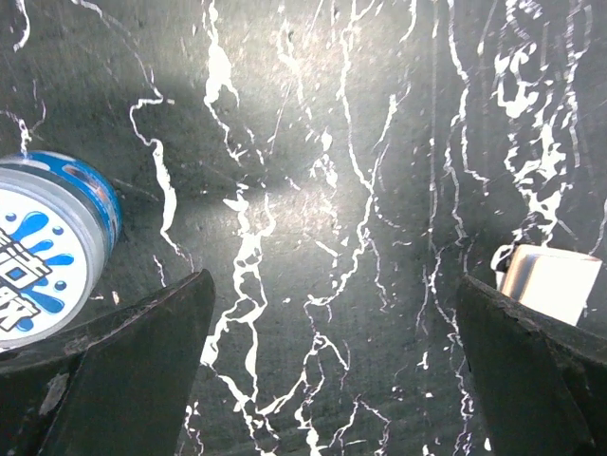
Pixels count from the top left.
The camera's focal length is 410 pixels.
the blue-white round lid at (x=14, y=254) lateral offset - 11.2 centimetres left
the blue-white round lid at (x=14, y=254) depth - 14.3 centimetres
